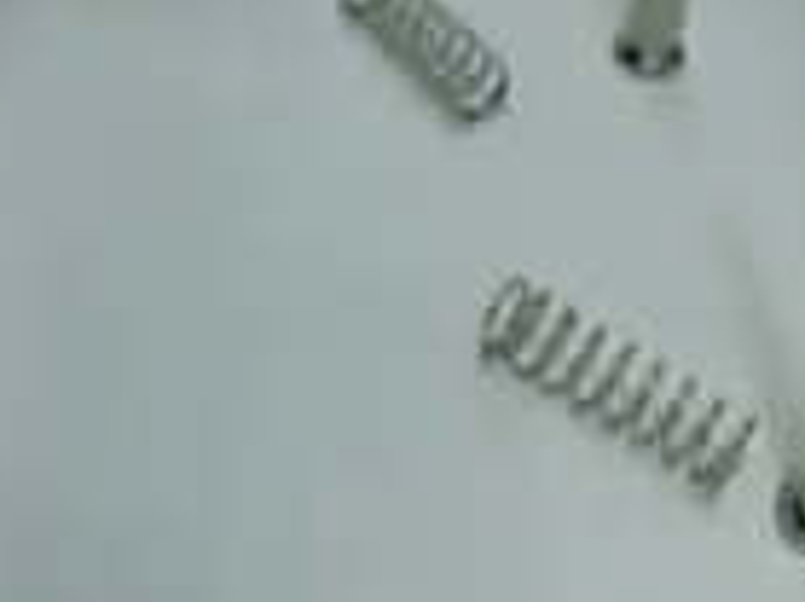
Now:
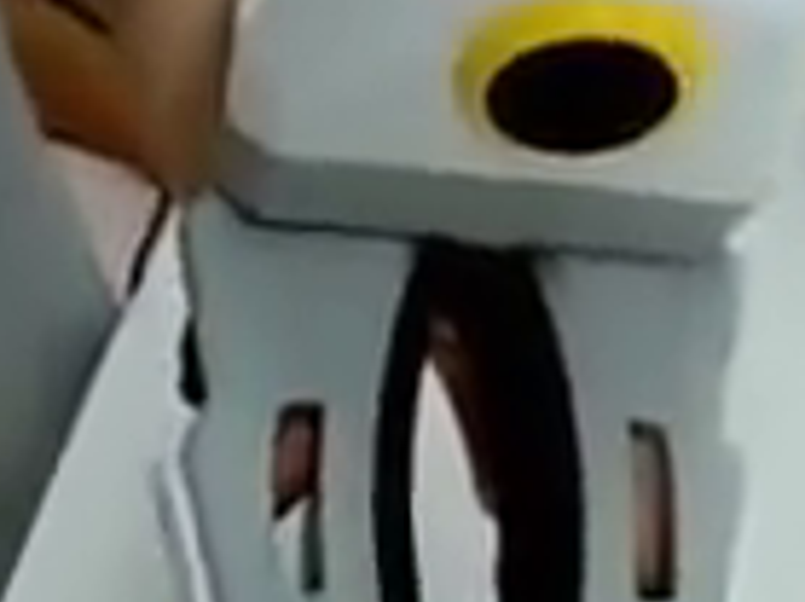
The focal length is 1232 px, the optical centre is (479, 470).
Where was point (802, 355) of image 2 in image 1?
out of view
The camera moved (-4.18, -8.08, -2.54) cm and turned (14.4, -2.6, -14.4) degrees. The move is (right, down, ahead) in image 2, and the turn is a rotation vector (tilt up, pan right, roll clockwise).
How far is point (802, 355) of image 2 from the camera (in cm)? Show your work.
Same point in image 1: out of view, so can't triangulate
Depth by eye ≈ 42.5 cm
